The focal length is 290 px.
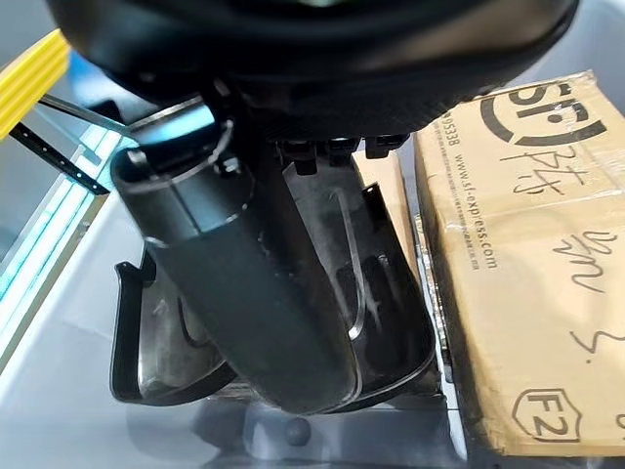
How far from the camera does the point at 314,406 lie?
92mm

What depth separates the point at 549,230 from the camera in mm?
181

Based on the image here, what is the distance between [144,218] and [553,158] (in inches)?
9.88

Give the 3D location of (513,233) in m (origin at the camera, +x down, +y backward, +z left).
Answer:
(-0.007, -0.188, -0.128)

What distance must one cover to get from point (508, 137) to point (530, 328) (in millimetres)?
146

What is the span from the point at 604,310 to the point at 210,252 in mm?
199

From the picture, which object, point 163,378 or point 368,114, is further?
point 163,378

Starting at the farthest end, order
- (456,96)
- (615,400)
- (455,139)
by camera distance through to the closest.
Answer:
(455,139)
(615,400)
(456,96)

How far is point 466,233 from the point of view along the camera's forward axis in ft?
0.653

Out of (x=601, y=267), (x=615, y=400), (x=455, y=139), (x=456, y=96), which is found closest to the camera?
(x=456, y=96)

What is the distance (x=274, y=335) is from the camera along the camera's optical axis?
0.253 feet

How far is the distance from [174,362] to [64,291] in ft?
0.512

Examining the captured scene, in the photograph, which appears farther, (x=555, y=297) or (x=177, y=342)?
(x=177, y=342)

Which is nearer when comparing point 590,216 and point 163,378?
point 590,216

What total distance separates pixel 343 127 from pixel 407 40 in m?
0.026

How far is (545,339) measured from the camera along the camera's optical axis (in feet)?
0.511

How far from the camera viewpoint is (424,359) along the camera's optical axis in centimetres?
18.7

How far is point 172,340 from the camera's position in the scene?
273 millimetres

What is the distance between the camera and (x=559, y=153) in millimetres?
202

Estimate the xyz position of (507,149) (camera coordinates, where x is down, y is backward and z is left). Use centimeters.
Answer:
(-7.0, -21.9, -14.6)

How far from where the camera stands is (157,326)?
285 millimetres

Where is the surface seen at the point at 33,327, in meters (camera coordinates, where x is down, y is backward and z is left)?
(0.082, -0.287, 0.273)
